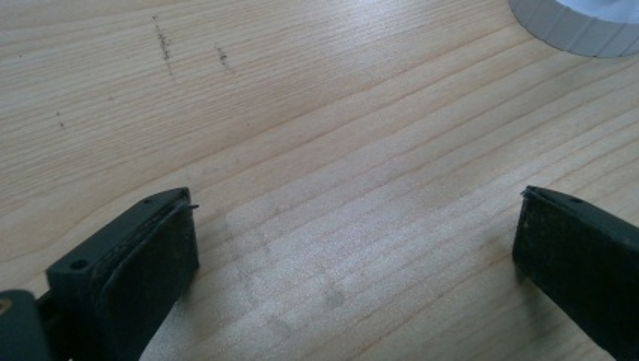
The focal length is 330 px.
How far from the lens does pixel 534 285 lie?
90mm

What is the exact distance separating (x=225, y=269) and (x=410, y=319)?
0.176 ft

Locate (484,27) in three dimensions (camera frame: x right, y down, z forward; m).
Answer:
(0.071, -0.066, 0.139)

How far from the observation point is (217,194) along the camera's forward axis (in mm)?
105

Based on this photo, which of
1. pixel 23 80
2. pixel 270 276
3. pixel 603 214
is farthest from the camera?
pixel 23 80

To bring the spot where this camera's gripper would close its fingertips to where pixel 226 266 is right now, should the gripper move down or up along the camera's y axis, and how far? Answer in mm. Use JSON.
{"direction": "down", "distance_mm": 18}

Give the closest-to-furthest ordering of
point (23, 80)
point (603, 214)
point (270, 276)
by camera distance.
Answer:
point (603, 214) → point (270, 276) → point (23, 80)

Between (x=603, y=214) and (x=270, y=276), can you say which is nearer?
(x=603, y=214)

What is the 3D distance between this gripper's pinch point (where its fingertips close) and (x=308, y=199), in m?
0.016

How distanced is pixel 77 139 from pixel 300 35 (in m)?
0.094

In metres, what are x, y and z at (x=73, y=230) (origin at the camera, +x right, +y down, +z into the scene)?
(-0.076, 0.015, 0.100)

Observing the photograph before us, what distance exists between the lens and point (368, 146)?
113mm

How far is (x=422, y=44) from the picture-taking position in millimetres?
135

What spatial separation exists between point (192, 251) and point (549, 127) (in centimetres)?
12.6

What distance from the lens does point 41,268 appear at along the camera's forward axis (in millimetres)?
95

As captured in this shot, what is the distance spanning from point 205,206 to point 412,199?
2.57 inches

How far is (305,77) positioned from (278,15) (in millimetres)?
39

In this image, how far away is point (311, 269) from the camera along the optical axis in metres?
0.094

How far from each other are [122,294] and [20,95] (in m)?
0.115

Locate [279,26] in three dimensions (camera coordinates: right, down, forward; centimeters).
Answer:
(-1.7, -6.7, 14.1)

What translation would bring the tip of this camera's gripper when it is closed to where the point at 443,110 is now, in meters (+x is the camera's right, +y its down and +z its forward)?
(0.036, -0.033, 0.006)

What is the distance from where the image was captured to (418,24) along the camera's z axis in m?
0.140

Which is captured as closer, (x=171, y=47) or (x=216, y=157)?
(x=216, y=157)

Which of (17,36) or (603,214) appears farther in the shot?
(17,36)

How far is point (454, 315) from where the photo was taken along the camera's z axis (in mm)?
88

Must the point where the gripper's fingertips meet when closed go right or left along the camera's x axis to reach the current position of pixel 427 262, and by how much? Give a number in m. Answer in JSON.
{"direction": "right", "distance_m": 0.022}

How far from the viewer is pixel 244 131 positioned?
0.381 ft
